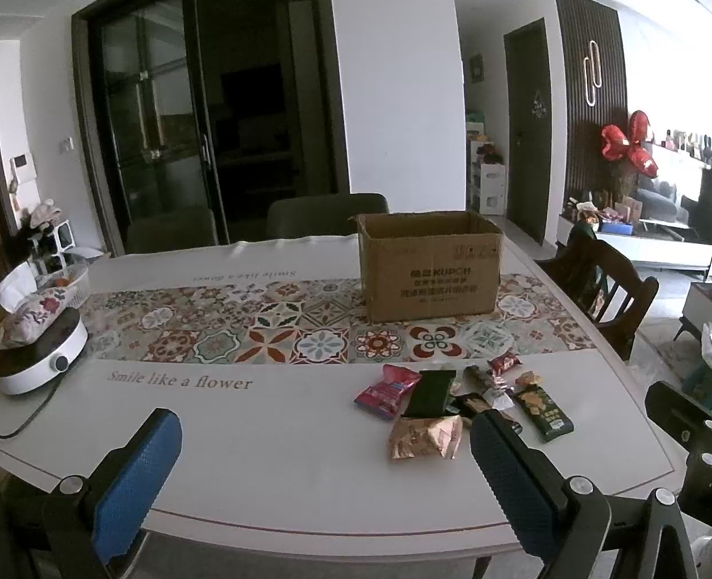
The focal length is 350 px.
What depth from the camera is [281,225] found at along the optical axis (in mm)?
1020

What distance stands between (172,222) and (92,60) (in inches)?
60.37

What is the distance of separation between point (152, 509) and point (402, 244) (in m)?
0.48

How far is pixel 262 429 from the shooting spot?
0.39 metres

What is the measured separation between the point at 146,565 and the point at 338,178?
5.882 ft

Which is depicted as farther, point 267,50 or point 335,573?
point 267,50

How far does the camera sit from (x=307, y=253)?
895mm

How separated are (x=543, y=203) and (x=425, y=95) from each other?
1.90 metres

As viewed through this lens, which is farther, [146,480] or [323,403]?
[323,403]

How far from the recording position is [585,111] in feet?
6.63

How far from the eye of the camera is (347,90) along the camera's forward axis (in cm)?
145.1

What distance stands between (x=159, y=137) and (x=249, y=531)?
2023mm

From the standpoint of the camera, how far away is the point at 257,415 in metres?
0.41

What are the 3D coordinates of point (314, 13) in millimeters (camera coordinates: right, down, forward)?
(-168, -1374, 1334)

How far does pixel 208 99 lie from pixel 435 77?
3.838 ft

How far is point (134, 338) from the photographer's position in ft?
1.89

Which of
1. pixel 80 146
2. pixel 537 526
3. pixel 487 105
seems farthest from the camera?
pixel 487 105

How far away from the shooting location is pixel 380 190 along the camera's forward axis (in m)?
1.68

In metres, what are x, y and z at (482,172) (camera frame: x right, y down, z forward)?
(1.382, -1.271, 3.497)

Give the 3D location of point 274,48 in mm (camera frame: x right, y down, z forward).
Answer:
(-397, -1288, 1504)

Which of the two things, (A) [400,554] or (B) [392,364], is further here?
(B) [392,364]

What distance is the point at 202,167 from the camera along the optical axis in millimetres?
1701

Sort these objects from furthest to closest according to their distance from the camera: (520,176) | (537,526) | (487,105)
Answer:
(487,105) > (520,176) > (537,526)
